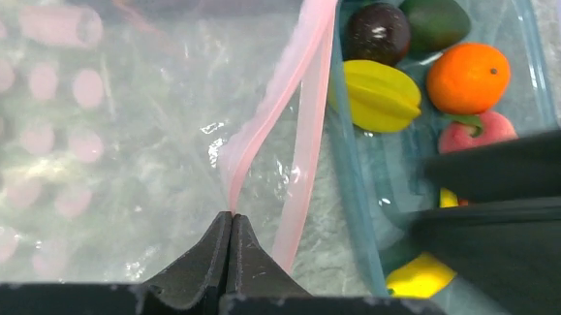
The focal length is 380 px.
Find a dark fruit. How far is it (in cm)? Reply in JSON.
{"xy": [377, 30], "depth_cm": 35.0}
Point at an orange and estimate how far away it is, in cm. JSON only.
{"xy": [469, 78], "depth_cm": 37.3}
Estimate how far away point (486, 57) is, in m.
0.372
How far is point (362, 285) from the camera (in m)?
0.395
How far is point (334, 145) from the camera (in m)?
0.391
